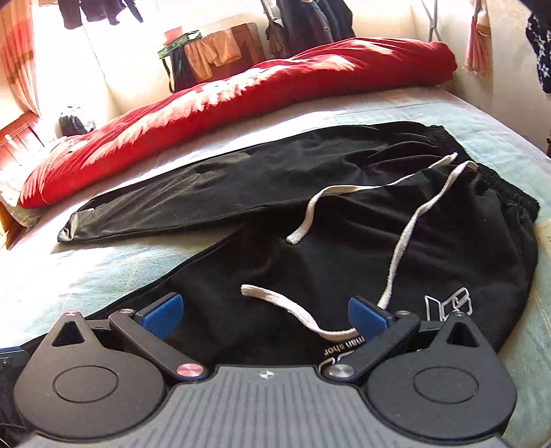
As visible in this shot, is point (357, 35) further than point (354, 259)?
Yes

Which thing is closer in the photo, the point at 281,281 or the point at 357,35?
the point at 281,281

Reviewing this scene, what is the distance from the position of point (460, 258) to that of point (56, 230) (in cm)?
90.9

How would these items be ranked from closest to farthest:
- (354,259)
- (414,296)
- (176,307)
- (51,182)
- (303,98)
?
1. (176,307)
2. (414,296)
3. (354,259)
4. (303,98)
5. (51,182)

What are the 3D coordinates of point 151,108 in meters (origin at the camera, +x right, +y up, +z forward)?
(-0.477, 0.523, 0.875)

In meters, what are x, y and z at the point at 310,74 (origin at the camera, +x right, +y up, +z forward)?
(0.112, 0.425, 0.571)

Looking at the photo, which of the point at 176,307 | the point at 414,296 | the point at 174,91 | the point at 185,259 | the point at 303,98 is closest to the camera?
the point at 176,307

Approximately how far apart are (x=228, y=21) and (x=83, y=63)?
4.739 feet

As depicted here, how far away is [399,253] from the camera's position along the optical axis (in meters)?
0.21

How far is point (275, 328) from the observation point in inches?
8.17

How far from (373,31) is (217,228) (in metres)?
2.50

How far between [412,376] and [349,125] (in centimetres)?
44.4

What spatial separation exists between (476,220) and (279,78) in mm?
588

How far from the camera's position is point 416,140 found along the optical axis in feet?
1.08

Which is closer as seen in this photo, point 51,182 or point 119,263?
point 119,263

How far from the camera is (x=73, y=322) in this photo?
0.224 feet

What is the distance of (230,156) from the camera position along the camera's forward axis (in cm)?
48.2

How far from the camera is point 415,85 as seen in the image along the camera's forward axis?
1.916 feet

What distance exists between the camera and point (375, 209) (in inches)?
9.77

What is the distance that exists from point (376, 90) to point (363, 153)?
1.396 ft

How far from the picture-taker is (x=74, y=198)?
0.73 meters

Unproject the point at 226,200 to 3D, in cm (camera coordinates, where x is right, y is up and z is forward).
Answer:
(-6.1, 5.3, 36.8)

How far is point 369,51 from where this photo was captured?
1.835 ft
